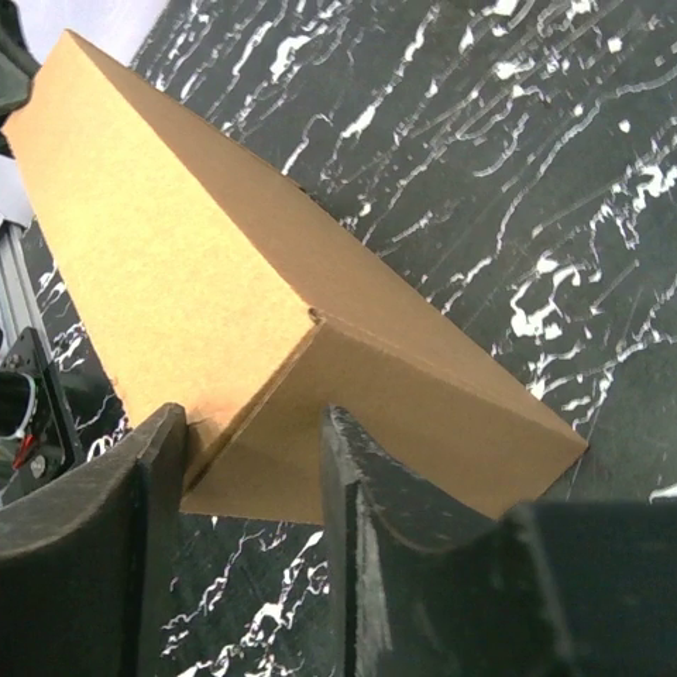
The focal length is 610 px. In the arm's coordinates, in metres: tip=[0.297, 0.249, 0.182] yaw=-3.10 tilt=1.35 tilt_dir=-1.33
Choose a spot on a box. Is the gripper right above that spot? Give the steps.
Box: pixel (255, 323)
Going straight down, the gripper lands at: (252, 417)
Gap right in the image ≈ 0.011 m
Gap up in the image ≈ 0.019 m
Image right, in the arm's axes = (cos(yaw), sin(yaw)) = (cos(-3.10), sin(-3.10)) = (-0.999, -0.042)
Image up, in the arm's axes = (-sin(yaw), cos(yaw)) = (0.042, -0.999)
Move = gap right × image right + gap up × image up = 0.011 × (-0.999, -0.042) + 0.019 × (0.042, -0.999) = (-0.010, -0.019) m
Target = tip + move = (0.297, 0.249) + (-0.010, -0.019) = (0.287, 0.230) m
Length of the move = √((-0.010)² + (-0.019)²) = 0.021 m
Lined up (within 0.02 m)? 0.021 ≥ 0.02, so no
